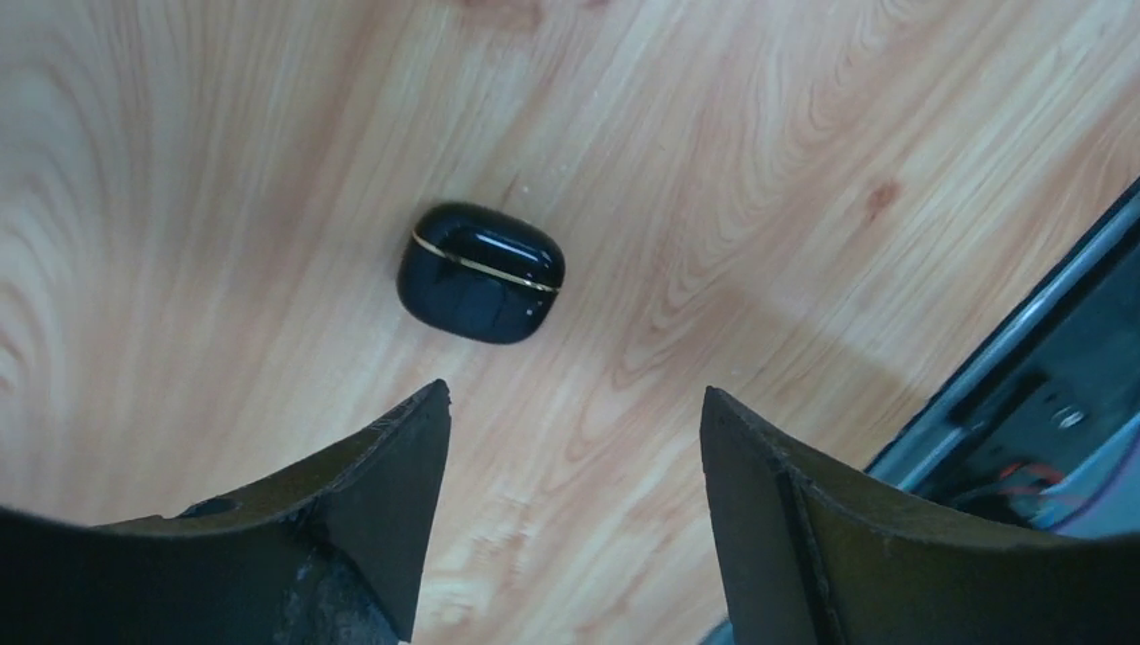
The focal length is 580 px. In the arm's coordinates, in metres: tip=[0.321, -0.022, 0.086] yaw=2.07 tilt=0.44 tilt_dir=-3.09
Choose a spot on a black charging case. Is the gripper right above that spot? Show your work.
Black charging case: pixel (484, 265)
Where the gripper would land: (541, 299)
Error right in the image ~ -0.018 m
Error up in the image ~ 0.015 m
Image right, in the arm's axes = (cos(yaw), sin(yaw)) = (cos(2.07), sin(2.07)) = (-0.479, 0.878)
Image up, in the arm's axes = (-sin(yaw), cos(yaw)) = (-0.878, -0.479)
Move = error right * image right + error up * image up = -0.018 * (-0.479, 0.878) + 0.015 * (-0.878, -0.479) = (-0.005, -0.023) m
Target = tip + move = (0.321, -0.022) + (-0.005, -0.023) = (0.316, -0.045) m
Length of the move = sqrt((-0.005)**2 + (-0.023)**2) = 0.024 m
Lined up (within 0.02 m)? 0.024 >= 0.02, so no
